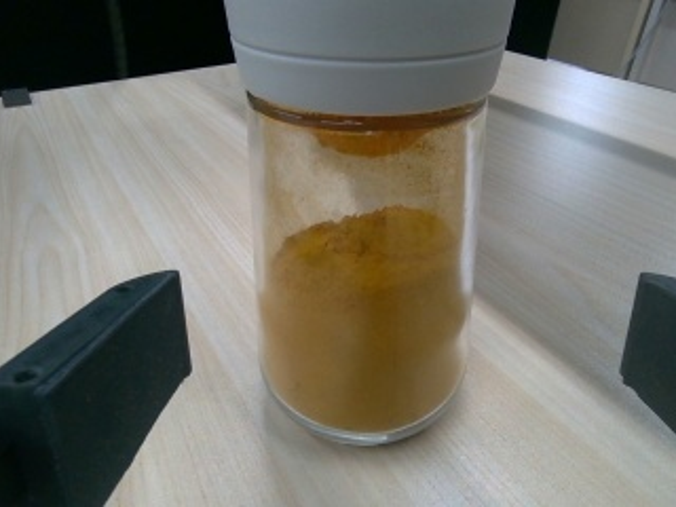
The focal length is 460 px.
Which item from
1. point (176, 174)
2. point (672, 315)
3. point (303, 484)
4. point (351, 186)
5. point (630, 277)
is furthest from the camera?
point (176, 174)

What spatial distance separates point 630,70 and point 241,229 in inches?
65.65

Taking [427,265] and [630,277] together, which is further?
[630,277]

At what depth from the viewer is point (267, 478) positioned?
148 mm

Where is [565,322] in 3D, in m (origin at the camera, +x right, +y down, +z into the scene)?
(0.102, 0.031, 0.201)

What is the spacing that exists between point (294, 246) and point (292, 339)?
0.032 metres

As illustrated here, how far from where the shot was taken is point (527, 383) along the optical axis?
0.574 feet

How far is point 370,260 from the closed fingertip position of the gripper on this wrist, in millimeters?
11

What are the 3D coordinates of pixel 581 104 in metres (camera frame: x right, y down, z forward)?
(0.240, -0.147, 0.437)

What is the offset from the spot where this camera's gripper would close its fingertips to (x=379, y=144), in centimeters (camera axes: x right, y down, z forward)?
(-0.5, -3.1, -0.8)

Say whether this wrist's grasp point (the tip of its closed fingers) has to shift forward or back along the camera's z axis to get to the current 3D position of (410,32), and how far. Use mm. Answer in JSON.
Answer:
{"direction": "back", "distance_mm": 22}

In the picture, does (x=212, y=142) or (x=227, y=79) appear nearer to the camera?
(x=212, y=142)

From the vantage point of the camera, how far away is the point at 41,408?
59mm

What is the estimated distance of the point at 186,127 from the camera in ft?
1.304

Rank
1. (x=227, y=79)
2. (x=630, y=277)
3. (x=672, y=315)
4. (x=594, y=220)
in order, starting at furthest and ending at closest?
(x=227, y=79)
(x=594, y=220)
(x=630, y=277)
(x=672, y=315)

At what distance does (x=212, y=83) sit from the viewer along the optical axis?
1.654 ft

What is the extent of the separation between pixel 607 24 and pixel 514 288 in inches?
66.60

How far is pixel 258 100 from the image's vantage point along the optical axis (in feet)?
0.363

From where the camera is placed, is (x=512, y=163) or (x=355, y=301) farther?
(x=512, y=163)

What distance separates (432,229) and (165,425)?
11.8 cm

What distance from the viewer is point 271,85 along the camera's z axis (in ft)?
0.339

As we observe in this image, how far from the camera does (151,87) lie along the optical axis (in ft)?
1.606

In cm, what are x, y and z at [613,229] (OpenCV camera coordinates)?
(16.2, -1.4, 26.1)

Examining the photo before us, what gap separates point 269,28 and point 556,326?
0.172m

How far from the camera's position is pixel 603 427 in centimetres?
15.8

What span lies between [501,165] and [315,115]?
0.862 feet

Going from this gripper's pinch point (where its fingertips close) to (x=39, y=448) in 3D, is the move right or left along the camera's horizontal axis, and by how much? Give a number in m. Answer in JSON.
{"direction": "left", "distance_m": 0.053}
